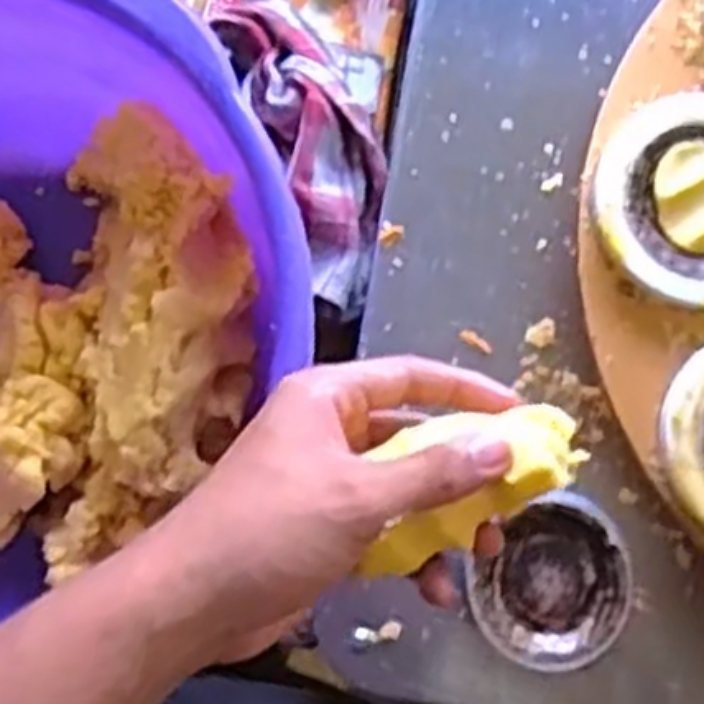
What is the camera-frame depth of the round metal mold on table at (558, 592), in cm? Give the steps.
Edges: (552, 493), (552, 673)
Real size parallel to the image plane ≈ 8.8 cm
Size in pixels = 673 − 493 = 180 px
Focal length ≈ 1150 px
Distance = focal length × real size ÷ size in pixels = 1150 × 8.8 ÷ 180 = 56.2 cm
